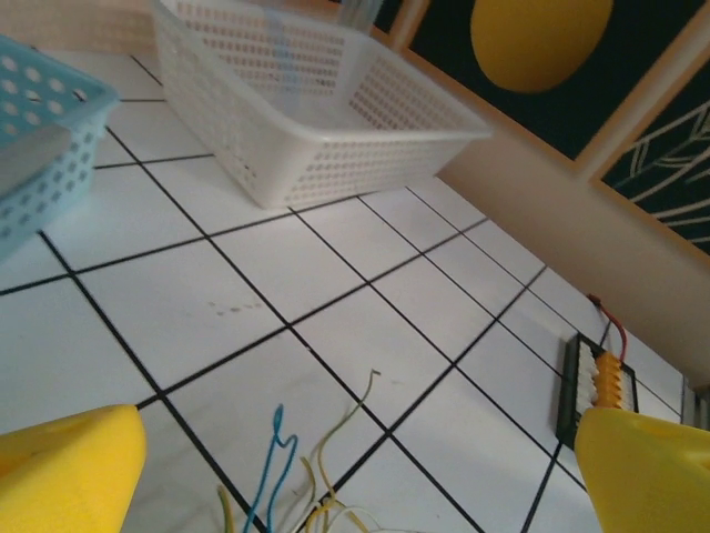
Which half of the photo should I crop off to remove the part of the blue basket at (42, 91), left or right?
[A] left
[B] right
=> A
With the gripper at the image centre, which of its sides is less likely to bump the blue basket at (42, 91), left or right?
[A] right
[B] left
=> A
